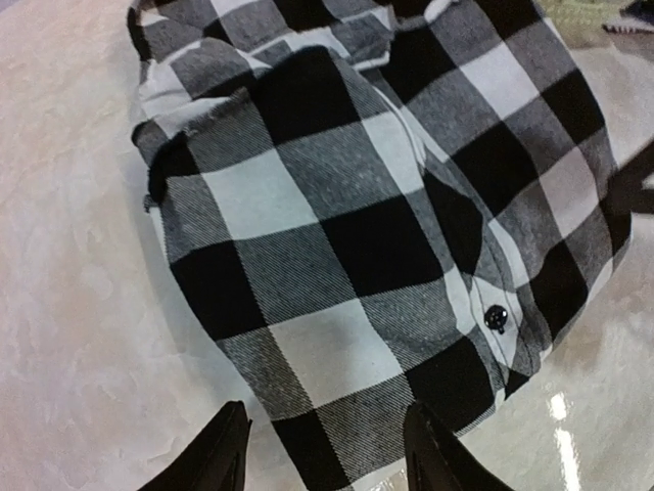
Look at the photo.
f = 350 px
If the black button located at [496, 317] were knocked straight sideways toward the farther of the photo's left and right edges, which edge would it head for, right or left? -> Left
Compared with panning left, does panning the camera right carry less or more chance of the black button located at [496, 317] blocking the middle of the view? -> More
